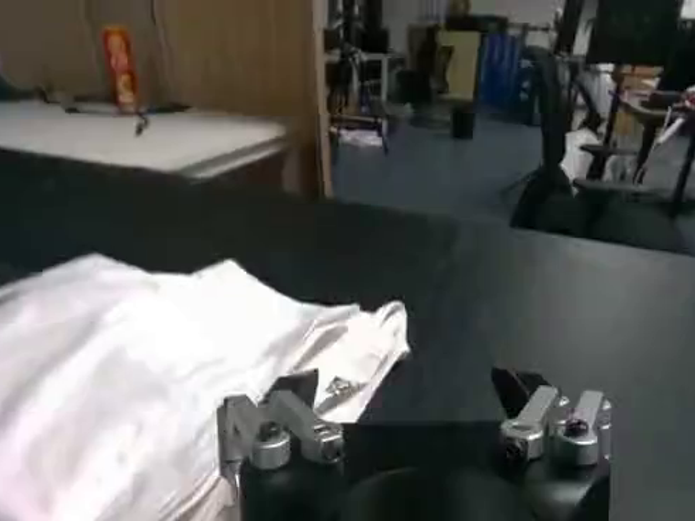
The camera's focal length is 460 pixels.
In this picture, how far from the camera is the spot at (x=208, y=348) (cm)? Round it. 31 centimeters
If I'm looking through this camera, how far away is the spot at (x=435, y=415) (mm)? 279 millimeters
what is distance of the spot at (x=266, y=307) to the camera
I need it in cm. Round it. 36 centimeters
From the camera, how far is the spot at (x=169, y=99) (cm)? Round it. 165 centimeters
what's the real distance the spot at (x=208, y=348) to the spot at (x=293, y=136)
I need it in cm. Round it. 102 centimeters
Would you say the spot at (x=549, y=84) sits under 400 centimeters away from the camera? Yep
